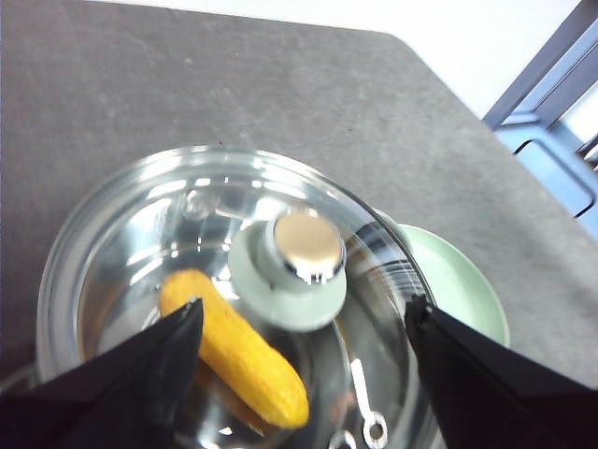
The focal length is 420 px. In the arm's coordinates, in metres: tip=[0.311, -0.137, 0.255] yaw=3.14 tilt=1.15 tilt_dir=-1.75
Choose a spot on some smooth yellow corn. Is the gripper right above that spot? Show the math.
Smooth yellow corn: at (235, 351)
Going straight down, the gripper lands: below the image
Gap right in the image ≈ 0.008 m
Gap up in the image ≈ 0.060 m
Image right, in the arm's axes = (cos(yaw), sin(yaw)) = (cos(3.14), sin(3.14)) = (-1.000, 0.002)
Image up, in the arm's axes = (-sin(yaw), cos(yaw)) = (-0.002, -1.000)
Move = gap right * image right + gap up * image up = 0.008 * (-1.000, 0.002) + 0.060 * (-0.002, -1.000) = (-0.008, -0.060) m
New position = tip + move = (0.311, -0.137) + (-0.008, -0.060) = (0.303, -0.197) m
Length of the move = sqrt((-0.008)^2 + (-0.060)^2) = 0.061 m
Lined up (within 0.02 m)? 0.061 >= 0.02, so no
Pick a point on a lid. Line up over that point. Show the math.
Lid: at (334, 294)
Going straight down, the gripper lands: below the image
Gap right in the image ≈ 0.042 m
Gap up in the image ≈ 0.058 m
Image right, in the arm's axes = (cos(yaw), sin(yaw)) = (cos(3.14), sin(3.14)) = (-1.000, 0.002)
Image up, in the arm's axes = (-sin(yaw), cos(yaw)) = (-0.002, -1.000)
Move = gap right * image right + gap up * image up = 0.042 * (-1.000, 0.002) + 0.058 * (-0.002, -1.000) = (-0.042, -0.058) m
New position = tip + move = (0.311, -0.137) + (-0.042, -0.058) = (0.269, -0.195) m
Length of the move = sqrt((-0.042)^2 + (-0.058)^2) = 0.072 m
Lined up to begin with (within 0.02 m)? 0.072 >= 0.02, so no
